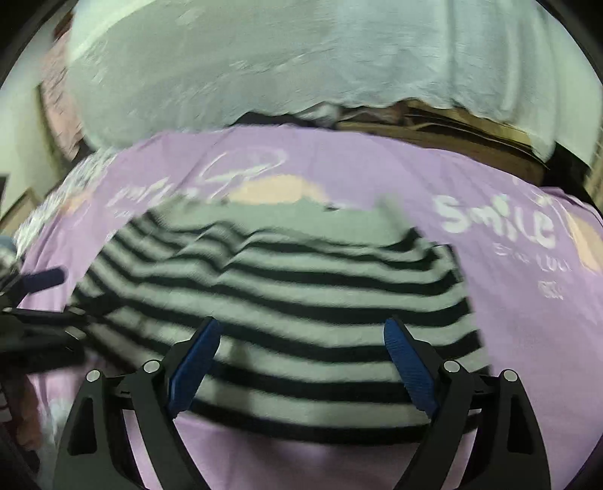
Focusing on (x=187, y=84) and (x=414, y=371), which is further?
(x=187, y=84)

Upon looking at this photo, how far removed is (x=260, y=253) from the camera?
0.645 feet

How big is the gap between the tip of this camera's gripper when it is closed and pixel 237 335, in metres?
0.050

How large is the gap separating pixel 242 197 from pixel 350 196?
153 millimetres

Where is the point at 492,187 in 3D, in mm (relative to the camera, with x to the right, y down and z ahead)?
(316, -115, 279)

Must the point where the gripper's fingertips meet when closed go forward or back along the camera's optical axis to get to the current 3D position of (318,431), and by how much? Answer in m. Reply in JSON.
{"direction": "back", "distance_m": 0.026}

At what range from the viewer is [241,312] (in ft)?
0.517

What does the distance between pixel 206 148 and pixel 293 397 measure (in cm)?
51.1

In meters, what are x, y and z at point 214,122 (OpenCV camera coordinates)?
(-0.277, -0.420, 0.605)

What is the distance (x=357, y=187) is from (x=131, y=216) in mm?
352

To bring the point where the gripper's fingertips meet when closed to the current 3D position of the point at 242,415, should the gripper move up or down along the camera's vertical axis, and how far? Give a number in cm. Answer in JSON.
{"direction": "down", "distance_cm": 5.7}

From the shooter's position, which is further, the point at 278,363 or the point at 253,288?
the point at 253,288

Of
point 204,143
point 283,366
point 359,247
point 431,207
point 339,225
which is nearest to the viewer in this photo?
point 283,366

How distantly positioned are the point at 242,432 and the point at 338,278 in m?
0.128

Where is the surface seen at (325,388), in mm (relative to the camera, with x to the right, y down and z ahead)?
(13, 78, 122)

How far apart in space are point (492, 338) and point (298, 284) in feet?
0.574

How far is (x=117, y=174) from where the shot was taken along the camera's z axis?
1.509 ft

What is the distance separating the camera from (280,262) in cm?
18.8

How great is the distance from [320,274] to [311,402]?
93 millimetres

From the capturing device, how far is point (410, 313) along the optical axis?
157mm

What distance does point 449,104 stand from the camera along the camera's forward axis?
0.395 meters

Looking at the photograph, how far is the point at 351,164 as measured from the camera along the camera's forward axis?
1.141 feet

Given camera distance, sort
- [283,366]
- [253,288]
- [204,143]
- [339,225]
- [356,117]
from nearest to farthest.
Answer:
[283,366]
[253,288]
[339,225]
[204,143]
[356,117]

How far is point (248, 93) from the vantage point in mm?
534

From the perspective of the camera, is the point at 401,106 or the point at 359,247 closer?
the point at 359,247

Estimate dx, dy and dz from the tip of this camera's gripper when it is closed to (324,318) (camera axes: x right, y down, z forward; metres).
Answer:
(0.013, 0.006, 0.024)

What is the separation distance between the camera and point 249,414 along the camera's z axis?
11.0 centimetres
